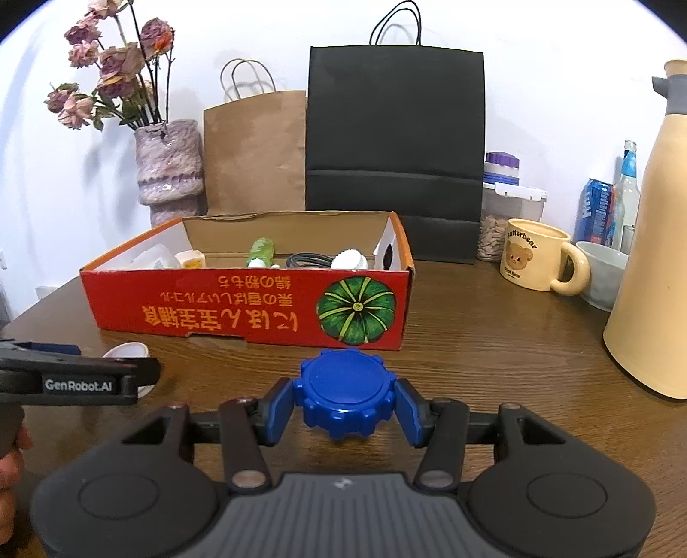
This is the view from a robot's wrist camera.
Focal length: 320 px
Could you estimate how far the bear mug at pixel <537, 256> is from the camera?
Answer: about 35.0 cm
the depth at the blue ridged cap at pixel <347, 397>?
Answer: about 13.6 cm
What depth would a depth sensor at the camera report for point <137, 471>?
Answer: about 5.0 cm
Is point <102, 265> further back in the scene than point <535, 296>?
Answer: nope
Give me the depth of point <207, 404>.
Answer: about 19.9 cm
